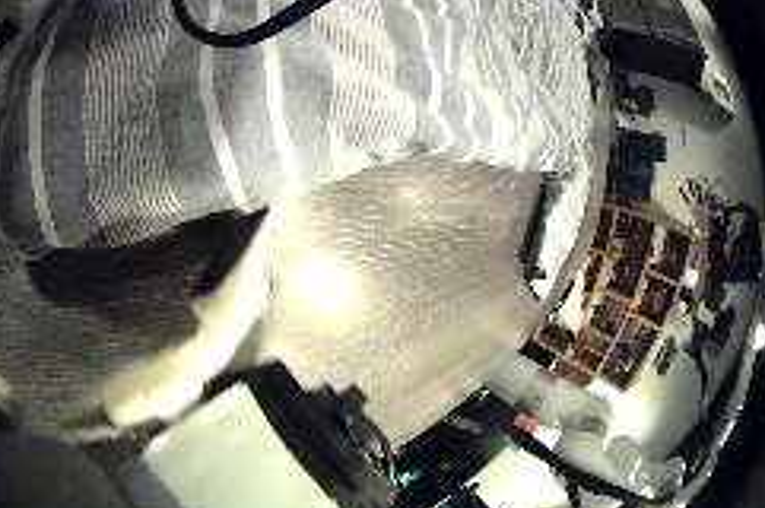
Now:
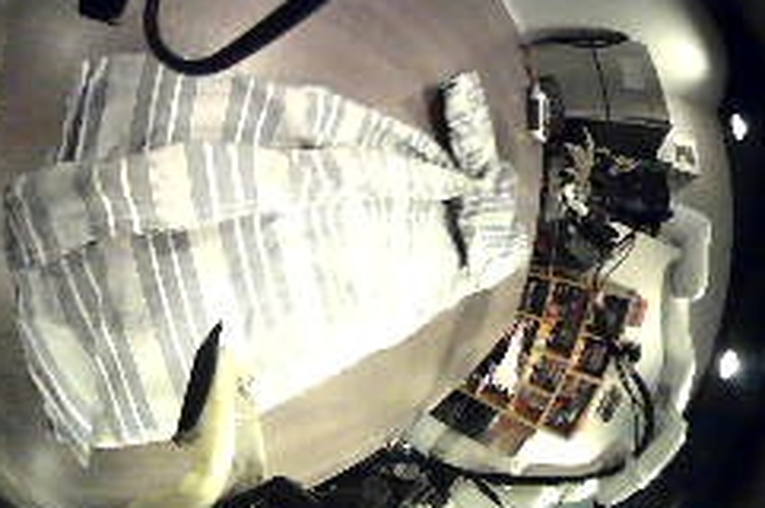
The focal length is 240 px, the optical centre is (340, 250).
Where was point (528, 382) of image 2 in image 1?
[589, 324]
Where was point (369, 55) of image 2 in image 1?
out of view
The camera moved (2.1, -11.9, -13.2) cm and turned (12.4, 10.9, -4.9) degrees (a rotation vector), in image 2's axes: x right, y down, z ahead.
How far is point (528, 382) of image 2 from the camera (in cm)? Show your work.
Match in image 1: (589, 324)
Lens distortion: too large to triangulate
Estimated depth ≈ 175.6 cm
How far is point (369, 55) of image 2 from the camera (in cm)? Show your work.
Match in image 1: out of view, so can't triangulate
Estimated depth ≈ 19.8 cm
